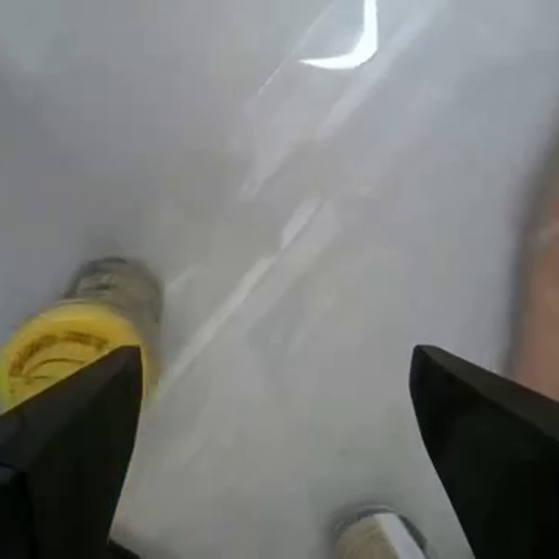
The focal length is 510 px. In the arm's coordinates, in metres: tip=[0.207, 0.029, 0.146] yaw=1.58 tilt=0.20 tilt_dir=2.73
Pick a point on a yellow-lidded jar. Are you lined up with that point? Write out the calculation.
Yellow-lidded jar: pixel (62, 350)
Going straight down, the gripper lands at: (231, 268)
Gap right in the image ≈ -0.062 m
Gap up in the image ≈ -0.009 m
Image right, in the arm's axes = (cos(yaw), sin(yaw)) = (cos(1.58), sin(1.58)) = (-0.009, 1.000)
Image up, in the arm's axes = (-sin(yaw), cos(yaw)) = (-1.000, -0.009)
Move = gap right · image right + gap up · image up = -0.062 · (-0.009, 1.000) + (-0.009) · (-1.000, -0.009) = (0.010, -0.062) m
Goal = tip + move = (0.207, 0.029) + (0.010, -0.062) = (0.217, -0.033) m
Distance to move = √(0.010² + (-0.062)²) = 0.063 m
Lined up (within 0.02 m)? 0.063 ≥ 0.02, so no
